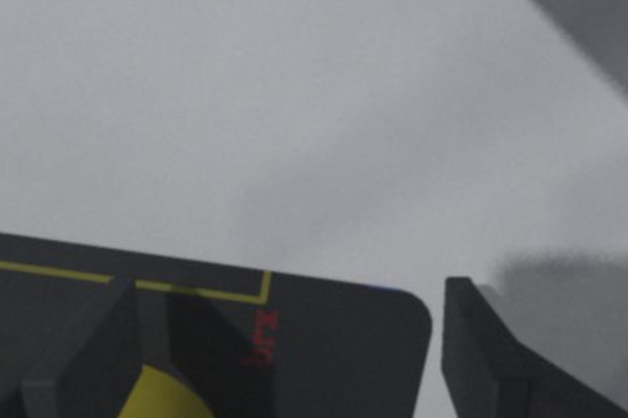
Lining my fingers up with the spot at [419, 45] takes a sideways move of 1 inch to the right.
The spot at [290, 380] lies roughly 1 inch from the fingertips.
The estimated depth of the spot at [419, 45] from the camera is 5 inches.
